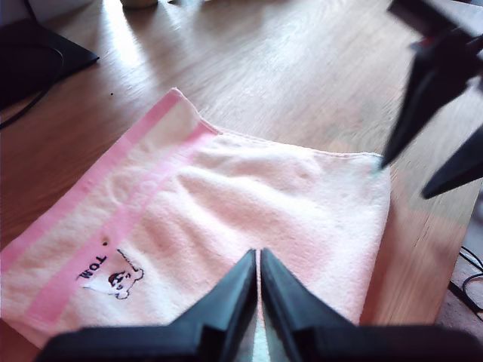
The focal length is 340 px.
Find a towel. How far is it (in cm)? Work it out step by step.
Pixel: (185, 194)
Endpoints: (32, 224), (389, 196)
Size in pixels = √((389 - 32)² + (224 - 196)²) = 358 px
Real size ≈ 27.3 cm
Distance = focal length × real size / size in pixels = 340 × 27.3 / 358 = 25.9 cm
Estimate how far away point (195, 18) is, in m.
0.52
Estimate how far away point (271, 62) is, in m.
0.43
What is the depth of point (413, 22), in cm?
20.6
